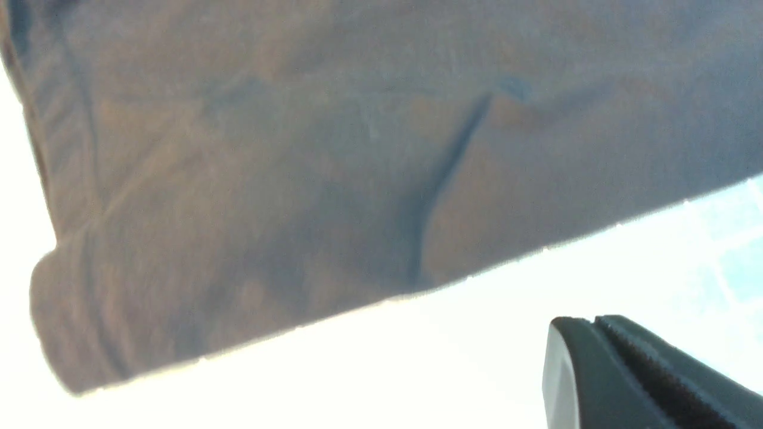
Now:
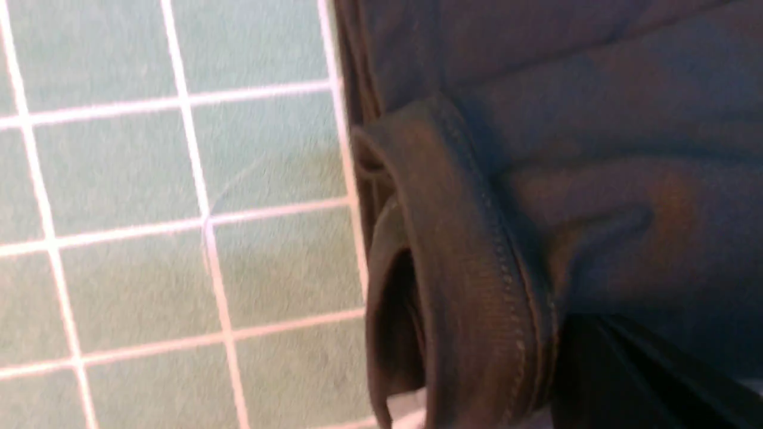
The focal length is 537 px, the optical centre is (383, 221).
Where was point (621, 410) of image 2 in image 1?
on the gripper
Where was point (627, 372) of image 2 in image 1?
on the gripper
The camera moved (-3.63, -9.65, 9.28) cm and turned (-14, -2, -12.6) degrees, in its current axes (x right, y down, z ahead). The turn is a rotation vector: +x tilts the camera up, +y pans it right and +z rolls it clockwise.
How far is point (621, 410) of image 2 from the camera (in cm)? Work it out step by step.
In image 1: it moves with the camera, so can't triangulate
Depth ~ 8.5 cm
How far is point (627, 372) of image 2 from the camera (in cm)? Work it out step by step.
In image 1: it moves with the camera, so can't triangulate
Depth ~ 9.4 cm
